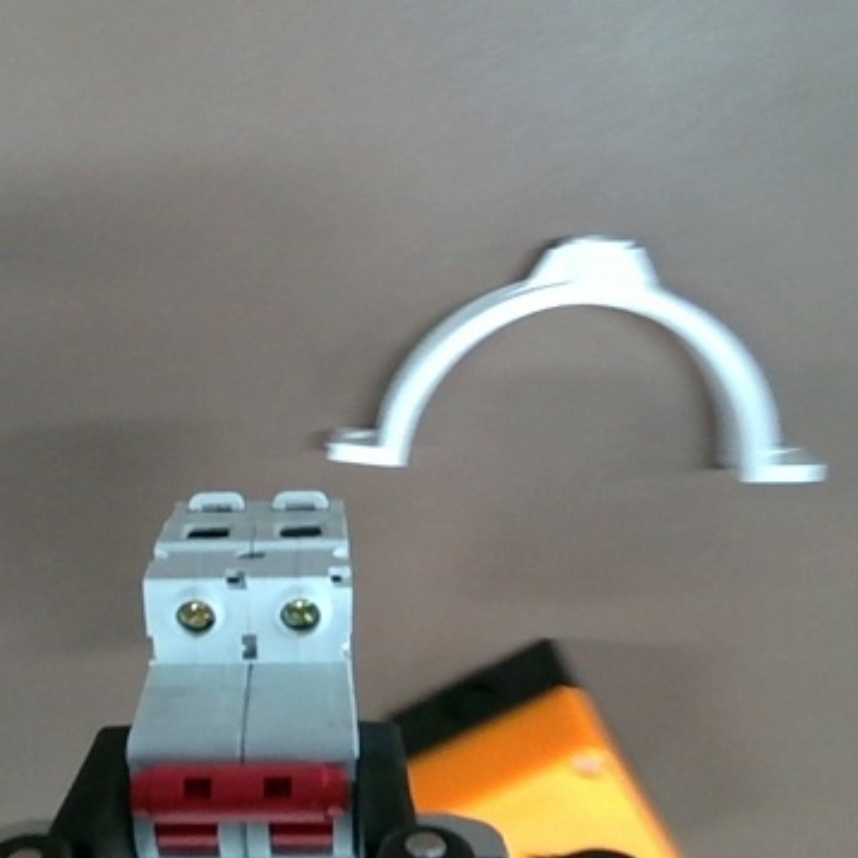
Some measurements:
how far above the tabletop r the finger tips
15.8 cm
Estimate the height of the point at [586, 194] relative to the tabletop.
0.0 cm
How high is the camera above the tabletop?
29.3 cm
